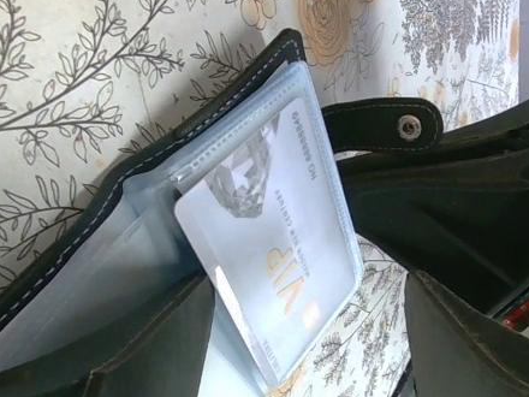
[request] Left of the end effector or right of it, where's the pale grey credit card? Use a full sentence.
[reply] Measured against the claw, the pale grey credit card lies left.
